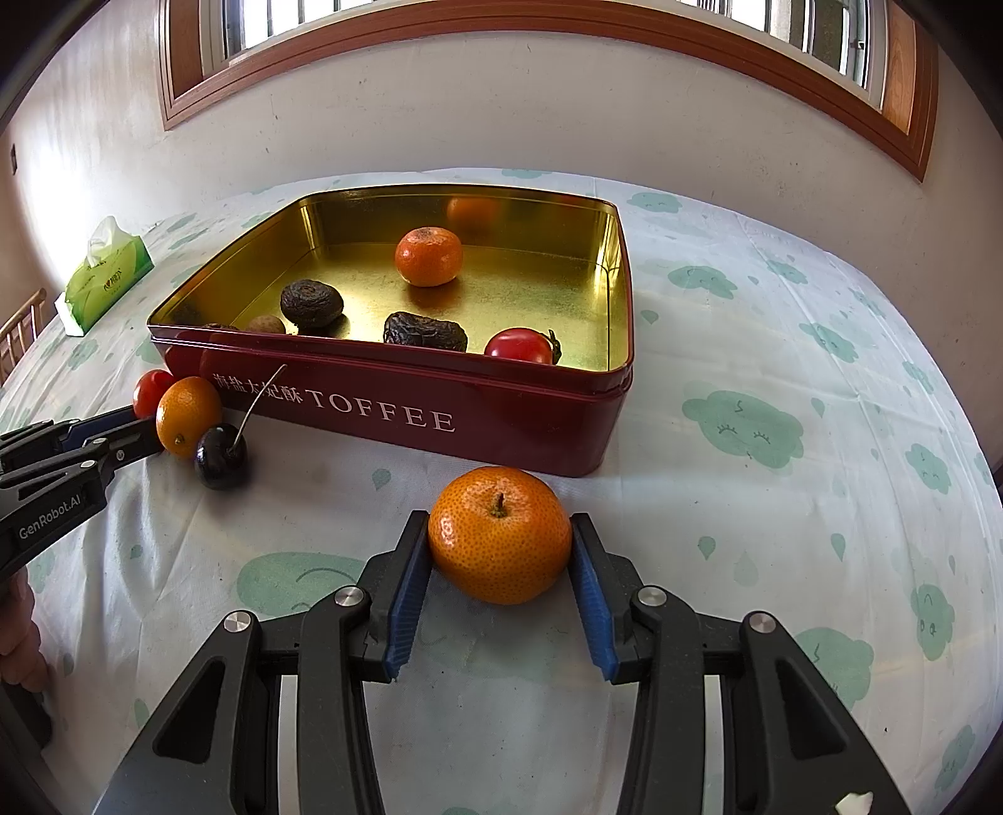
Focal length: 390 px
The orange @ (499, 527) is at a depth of 9.7 centimeters.
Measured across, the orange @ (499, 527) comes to 3.9 centimeters.
